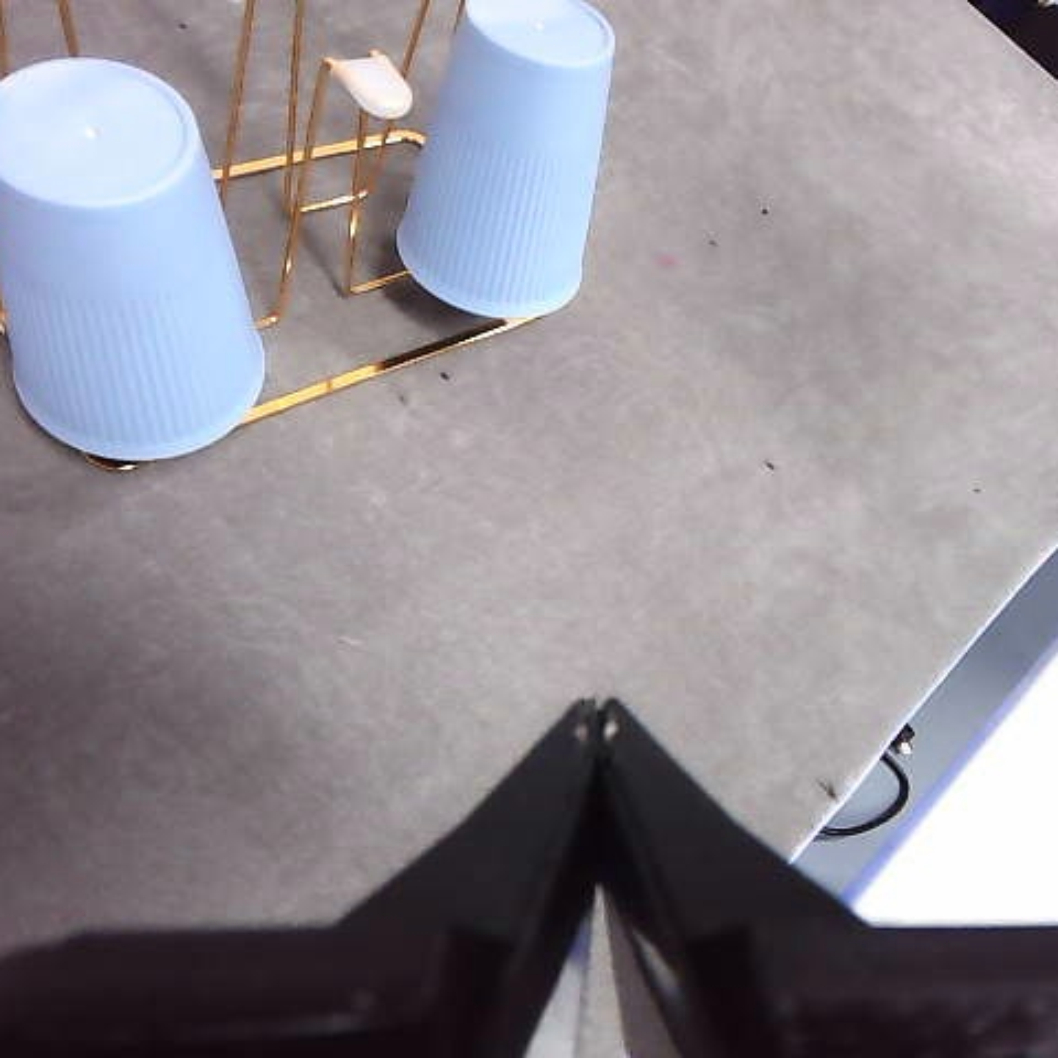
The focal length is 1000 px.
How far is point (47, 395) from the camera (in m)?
0.33
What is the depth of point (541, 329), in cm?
49.5
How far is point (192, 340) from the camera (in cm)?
32.7
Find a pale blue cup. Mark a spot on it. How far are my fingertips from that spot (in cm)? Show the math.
Where the fingertips would meet: pixel (595, 732), depth ~ 13.3 cm
Pale blue cup: pixel (131, 331), depth ~ 31.0 cm
Forward = object depth - fingertip depth = 31.0 - 13.3 = 17.7 cm
Right of the fingertips ~ -14.3 cm
Down from the fingertips ~ -8.8 cm
Total distance = sqrt(forward**2 + right**2 + down**2) = sqrt(17.7**2 + (-14.3)**2 + (-8.8)**2) = 24.4 cm
